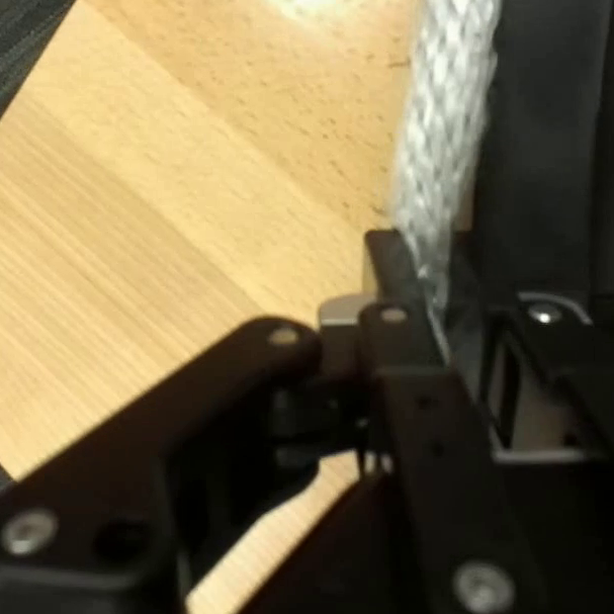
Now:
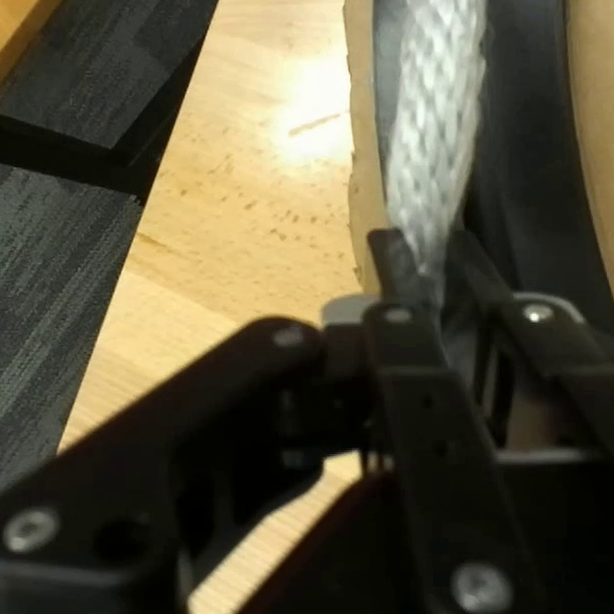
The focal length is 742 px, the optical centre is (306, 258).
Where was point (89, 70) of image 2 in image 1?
out of view
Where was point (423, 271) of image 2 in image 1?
moved
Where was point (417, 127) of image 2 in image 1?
moved
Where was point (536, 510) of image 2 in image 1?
on the gripper
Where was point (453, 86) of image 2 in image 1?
moved
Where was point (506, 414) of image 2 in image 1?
on the gripper
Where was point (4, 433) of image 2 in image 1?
out of view
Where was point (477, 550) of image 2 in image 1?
on the gripper
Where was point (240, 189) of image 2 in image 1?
out of view
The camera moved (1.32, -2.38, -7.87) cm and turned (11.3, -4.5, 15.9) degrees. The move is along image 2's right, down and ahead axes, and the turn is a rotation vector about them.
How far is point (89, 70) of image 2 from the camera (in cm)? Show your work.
Match in image 1: out of view, so can't triangulate
Depth by eye ≈ 160.0 cm
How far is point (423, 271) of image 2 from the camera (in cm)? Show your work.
Match in image 1: it moved, so can't triangulate
Depth by eye ≈ 16.6 cm
